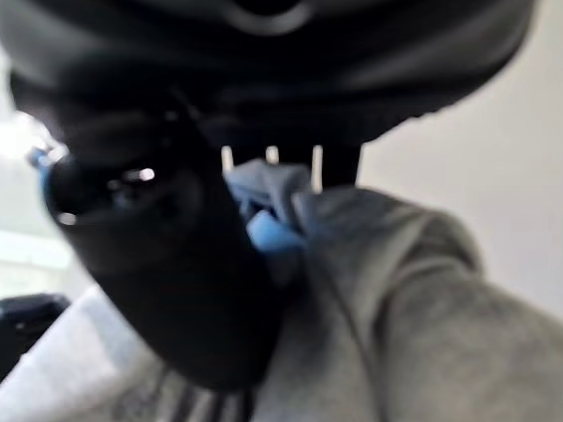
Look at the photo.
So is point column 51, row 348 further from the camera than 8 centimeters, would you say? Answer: Yes
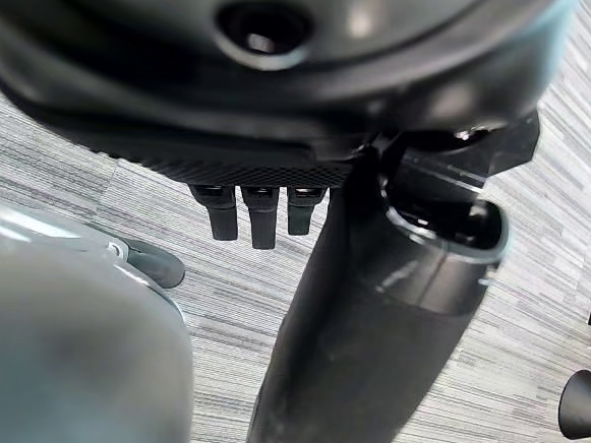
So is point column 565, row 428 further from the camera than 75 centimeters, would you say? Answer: Yes
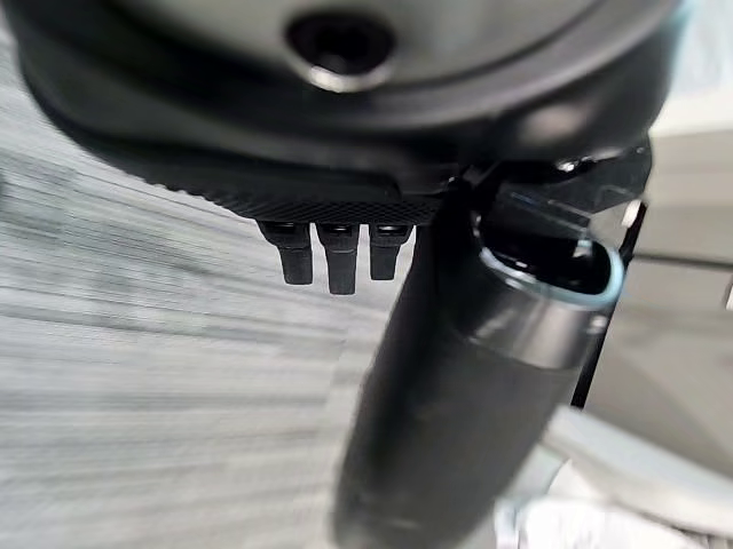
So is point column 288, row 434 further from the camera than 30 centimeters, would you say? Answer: Yes
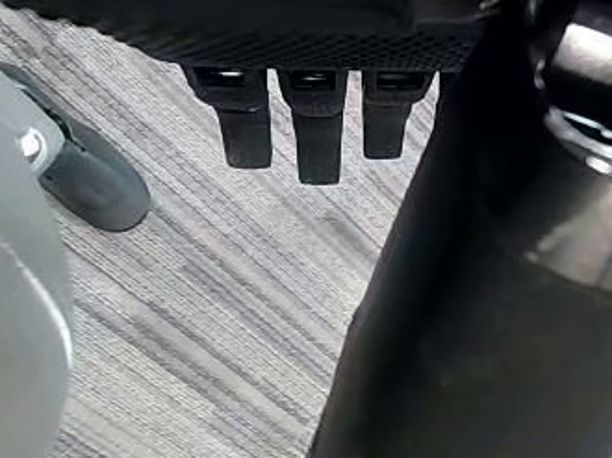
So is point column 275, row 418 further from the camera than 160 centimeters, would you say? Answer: No
